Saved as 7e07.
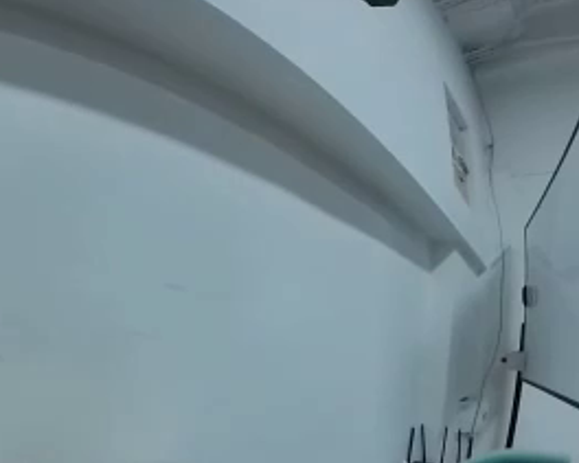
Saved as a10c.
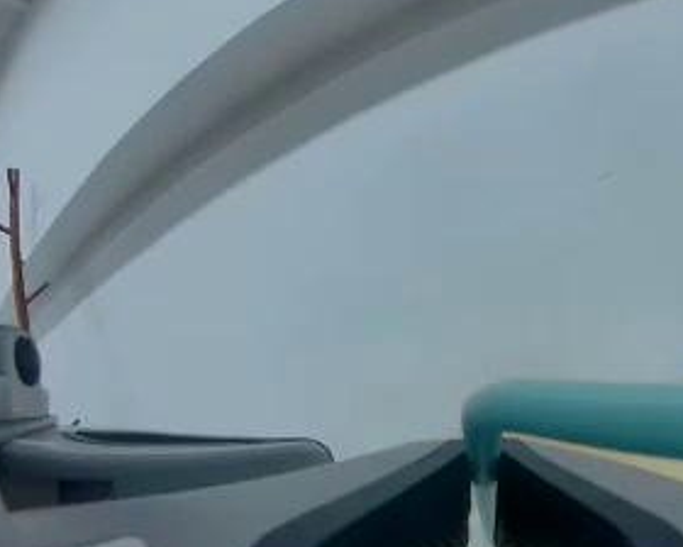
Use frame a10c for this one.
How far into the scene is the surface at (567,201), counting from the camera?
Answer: 43.0 centimetres.
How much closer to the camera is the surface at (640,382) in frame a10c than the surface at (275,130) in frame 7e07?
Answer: 41.6 centimetres.
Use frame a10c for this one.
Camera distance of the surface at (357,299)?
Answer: 61.5 centimetres.
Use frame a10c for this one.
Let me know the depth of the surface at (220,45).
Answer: 59.5 centimetres.
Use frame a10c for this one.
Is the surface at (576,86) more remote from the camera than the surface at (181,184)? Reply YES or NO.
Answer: NO.
